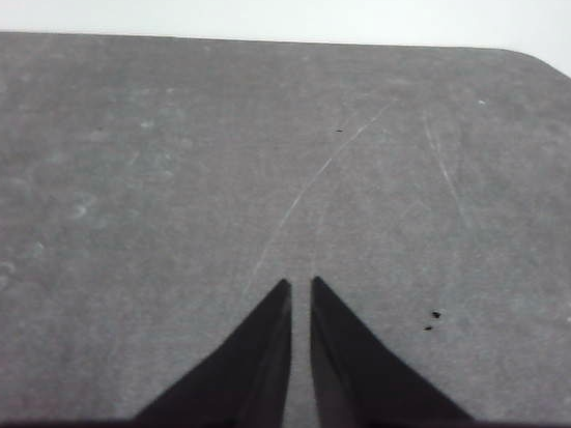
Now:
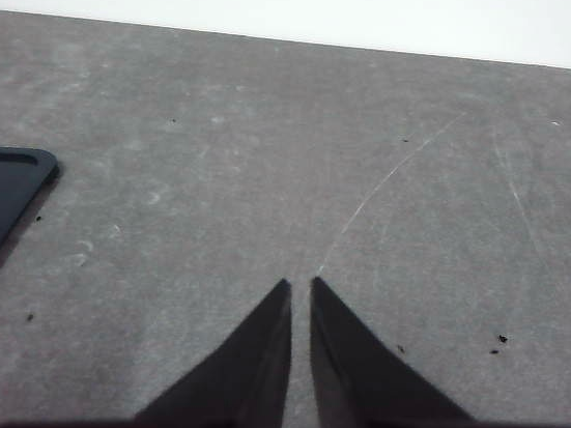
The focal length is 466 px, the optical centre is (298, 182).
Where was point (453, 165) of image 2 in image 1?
[386, 150]
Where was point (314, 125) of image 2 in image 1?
[248, 123]
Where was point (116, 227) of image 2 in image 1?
[40, 245]
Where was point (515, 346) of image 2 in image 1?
[448, 320]
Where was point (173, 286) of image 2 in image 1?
[103, 300]
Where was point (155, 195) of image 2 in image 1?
[82, 208]
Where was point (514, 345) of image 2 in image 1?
[447, 320]
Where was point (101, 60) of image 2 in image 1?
[19, 72]
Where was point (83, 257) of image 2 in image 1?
[5, 280]
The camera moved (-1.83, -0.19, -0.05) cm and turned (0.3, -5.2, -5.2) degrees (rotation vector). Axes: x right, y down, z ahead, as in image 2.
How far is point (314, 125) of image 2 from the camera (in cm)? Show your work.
Match in image 1: (248, 123)
Lens distortion: small
With the camera's turn undone = (248, 123) rotated by (-0.3, 5.2, 5.2) degrees = (296, 123)
Disparity in x = 296 − 314 = -18 px
Pixels from centre = 296 − 298 = -2 px
Depth = (focal length × move right − pixels from centre × move ahead) ÷ disparity = (466 × (-1.83) − (-2) × (-0.05)) ÷ (-18) = (-852.78 − 0.1) ÷ (-18) = -852.88 ÷ (-18) = 47.4 cm
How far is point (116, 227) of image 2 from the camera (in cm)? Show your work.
Match in image 1: (40, 245)
Lens distortion: small
With the camera's turn undone = (40, 245) rotated by (-0.3, 5.2, 5.2) degrees = (88, 224)
Disparity in x = 88 − 116 = -28 px
Pixels from centre = 88 − 298 = -210 px
Depth = (focal length × move right − pixels from centre × move ahead) ÷ disparity = (466 × (-1.83) − (-210) × (-0.05)) ÷ (-28) = (-852.78 − 10.5) ÷ (-28) = -863.28 ÷ (-28) = 30.8 cm
